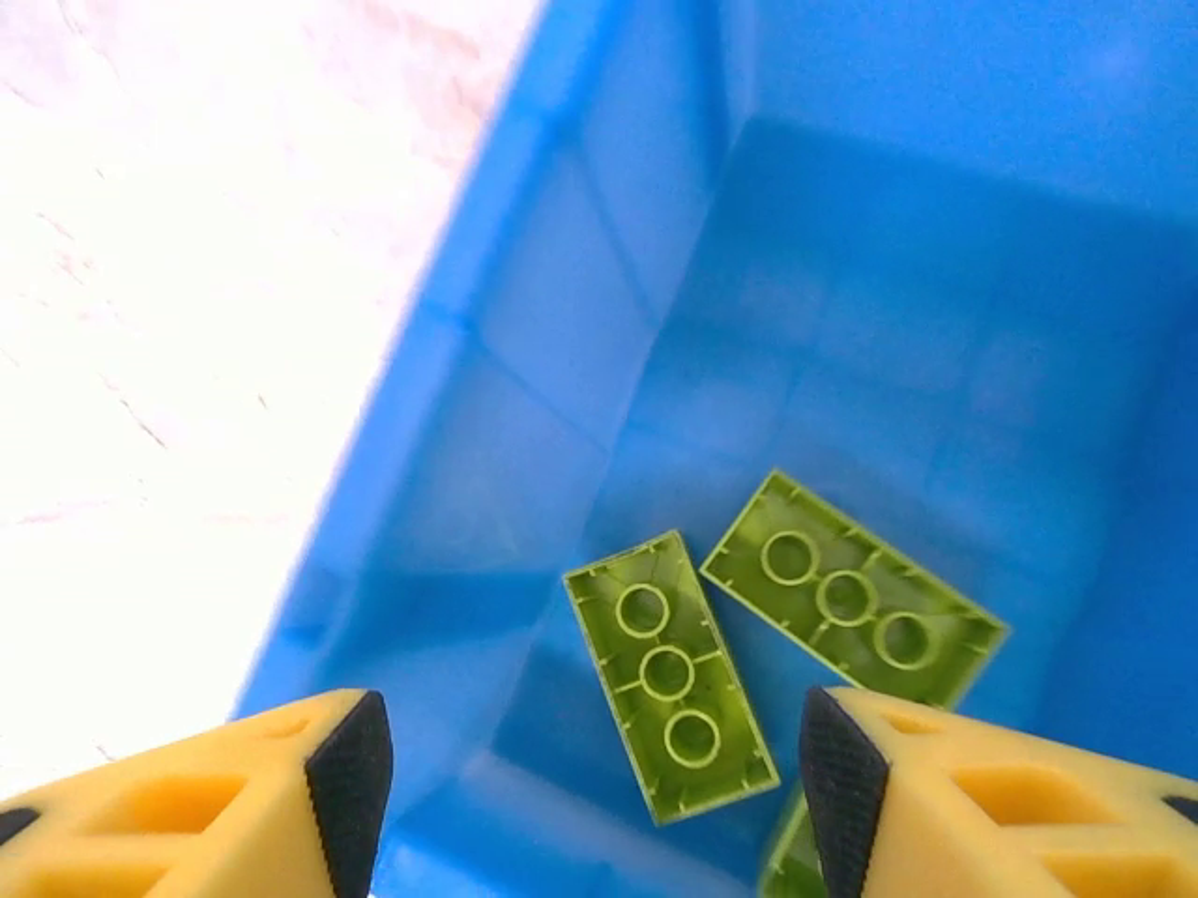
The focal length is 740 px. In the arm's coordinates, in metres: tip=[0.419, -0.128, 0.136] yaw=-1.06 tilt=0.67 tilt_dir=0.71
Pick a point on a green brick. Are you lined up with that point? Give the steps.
Green brick: at (659, 653)
Spot straight below the gripper: (649, 665)
Gap right in the image ≈ 0.003 m
Gap up in the image ≈ 0.003 m
Image right, in the arm's axes = (cos(yaw), sin(yaw)) = (cos(-1.06), sin(-1.06)) = (0.489, -0.872)
Image up, in the arm's axes = (-sin(yaw), cos(yaw)) = (0.872, 0.489)
Move = gap right · image right + gap up · image up = 0.003 · (0.489, -0.872) + 0.003 · (0.872, 0.489) = (0.004, -0.001) m
New position = tip + move = (0.419, -0.128) + (0.004, -0.001) = (0.423, -0.129) m
Length of the move = √(0.004² + (-0.001)²) = 0.004 m
Lined up (within 0.02 m)? 0.004 < 0.02, so yes
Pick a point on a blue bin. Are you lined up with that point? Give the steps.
Blue bin: at (867, 247)
Spot straight below the gripper: (649, 665)
Gap right in the image ≈ 0.064 m
Gap up in the image ≈ 0.113 m
Image right, in the arm's axes = (cos(yaw), sin(yaw)) = (cos(-1.06), sin(-1.06)) = (0.489, -0.872)
Image up, in the arm's axes = (-sin(yaw), cos(yaw)) = (0.872, 0.489)
Move = gap right · image right + gap up · image up = 0.064 · (0.489, -0.872) + 0.113 · (0.872, 0.489) = (0.130, -0.001) m
New position = tip + move = (0.419, -0.128) + (0.130, -0.001) = (0.549, -0.129) m
Length of the move = √(0.130² + (-0.001)²) = 0.130 m
Lined up (within 0.02 m)? 0.130 ≥ 0.02, so no
